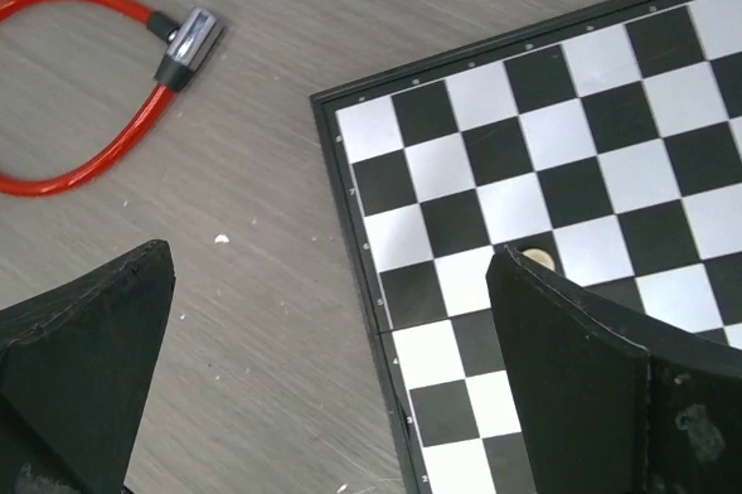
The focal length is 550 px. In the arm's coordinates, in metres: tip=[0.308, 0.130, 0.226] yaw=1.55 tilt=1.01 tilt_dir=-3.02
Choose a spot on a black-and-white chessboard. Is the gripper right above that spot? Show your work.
Black-and-white chessboard: pixel (636, 140)
Going straight down, the gripper lands at: (407, 256)
Offset right in the picture ~ 0.133 m
Offset up in the picture ~ 0.066 m
Picture right, in the arm's axes = (cos(yaw), sin(yaw)) = (cos(1.55), sin(1.55)) = (0.021, 1.000)
Picture up, in the arm's axes = (-sin(yaw), cos(yaw)) = (-1.000, 0.021)
Move = offset right * picture right + offset up * picture up = 0.133 * (0.021, 1.000) + 0.066 * (-1.000, 0.021) = (-0.063, 0.134) m
Goal = tip + move = (0.308, 0.130) + (-0.063, 0.134) = (0.245, 0.264) m
Length of the move = sqrt((-0.063)**2 + 0.134**2) = 0.148 m
Lined up (within 0.02 m)? 0.148 >= 0.02, so no
